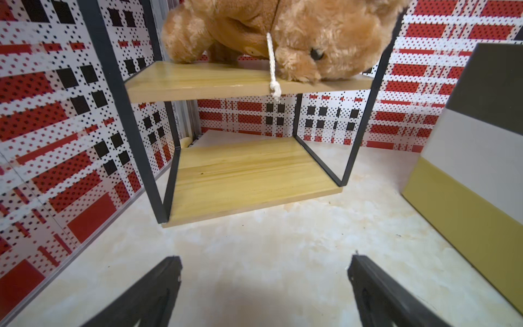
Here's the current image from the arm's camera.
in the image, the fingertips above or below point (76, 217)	below
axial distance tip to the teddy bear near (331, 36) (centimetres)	13
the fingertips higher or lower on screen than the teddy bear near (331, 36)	lower
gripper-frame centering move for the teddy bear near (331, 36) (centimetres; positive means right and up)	(6, 11)
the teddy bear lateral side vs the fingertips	right
